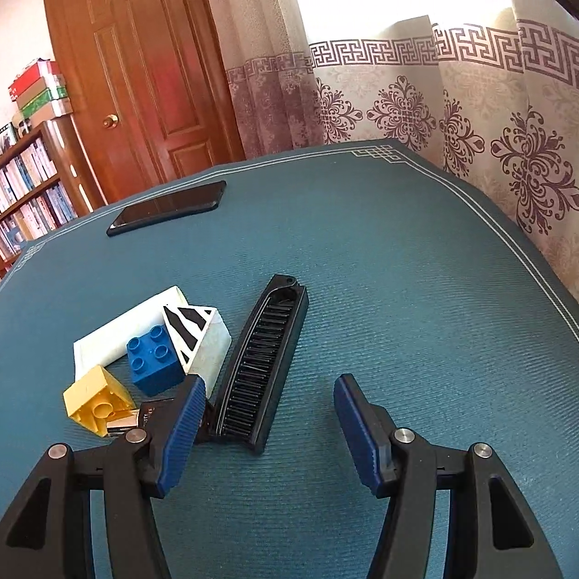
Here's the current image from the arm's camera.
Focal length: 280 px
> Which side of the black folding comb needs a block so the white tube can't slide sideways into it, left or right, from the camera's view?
Left
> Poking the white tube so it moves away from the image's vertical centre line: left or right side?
Right
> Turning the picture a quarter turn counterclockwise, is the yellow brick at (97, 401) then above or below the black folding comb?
Below
